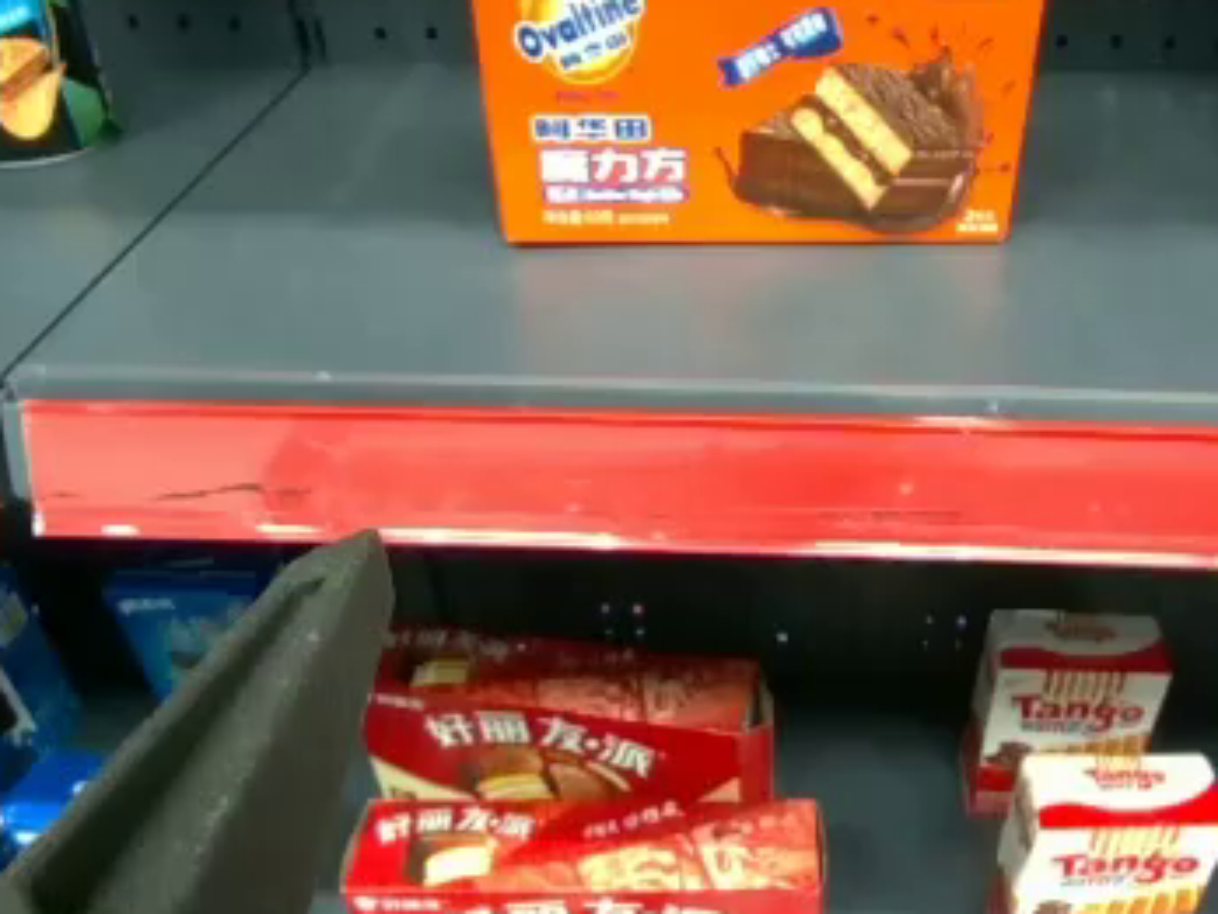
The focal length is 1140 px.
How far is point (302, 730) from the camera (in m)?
0.10
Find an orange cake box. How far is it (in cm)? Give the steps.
Pixel: (761, 117)
Opposite edges: (488, 112), (1027, 112)
Size in the image = 1027 - 488 = 539 px
Real size ~ 17.0 cm
Depth = focal length * real size / size in the image = 1140 * 17.0 / 539 = 36.0 cm
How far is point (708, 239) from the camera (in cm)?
38.6
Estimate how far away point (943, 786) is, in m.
0.74
